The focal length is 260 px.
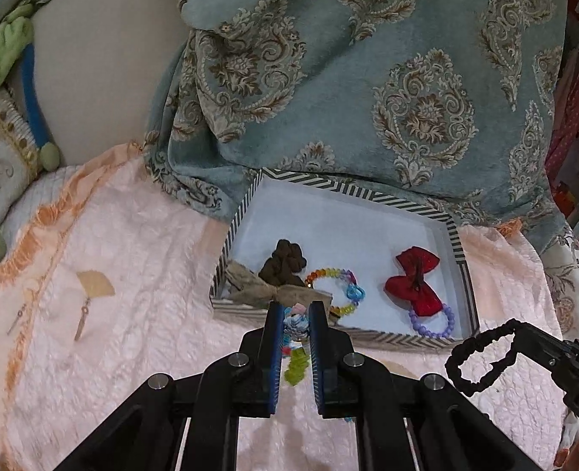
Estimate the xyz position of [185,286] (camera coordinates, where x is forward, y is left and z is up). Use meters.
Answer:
(0.278, 0.119, -0.057)

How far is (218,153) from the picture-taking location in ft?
1.355

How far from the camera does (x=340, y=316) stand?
0.915 feet

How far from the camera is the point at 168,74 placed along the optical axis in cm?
33.3

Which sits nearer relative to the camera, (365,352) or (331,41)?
(365,352)

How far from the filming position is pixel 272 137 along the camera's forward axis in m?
0.401

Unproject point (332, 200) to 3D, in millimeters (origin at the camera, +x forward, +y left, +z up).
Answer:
(408, -68, 56)

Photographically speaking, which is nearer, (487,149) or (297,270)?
(297,270)

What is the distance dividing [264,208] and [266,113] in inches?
6.07

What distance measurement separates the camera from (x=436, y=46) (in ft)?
1.041

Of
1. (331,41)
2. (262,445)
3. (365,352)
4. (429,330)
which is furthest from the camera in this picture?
(331,41)

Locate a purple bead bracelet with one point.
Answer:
(436,324)

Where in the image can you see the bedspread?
(128, 254)

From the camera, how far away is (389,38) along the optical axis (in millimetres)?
324

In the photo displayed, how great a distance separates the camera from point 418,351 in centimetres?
26.5

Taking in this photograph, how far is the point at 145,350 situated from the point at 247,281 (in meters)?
0.131

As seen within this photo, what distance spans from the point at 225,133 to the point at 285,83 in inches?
4.74

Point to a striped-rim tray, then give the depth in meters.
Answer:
(425, 233), 0.399 meters

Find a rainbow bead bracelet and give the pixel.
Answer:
(340, 286)

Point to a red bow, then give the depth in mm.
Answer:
(416, 284), 306 mm

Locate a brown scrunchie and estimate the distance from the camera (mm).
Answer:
(283,262), 305 mm

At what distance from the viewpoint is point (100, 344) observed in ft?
0.719

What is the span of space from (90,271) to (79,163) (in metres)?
0.418
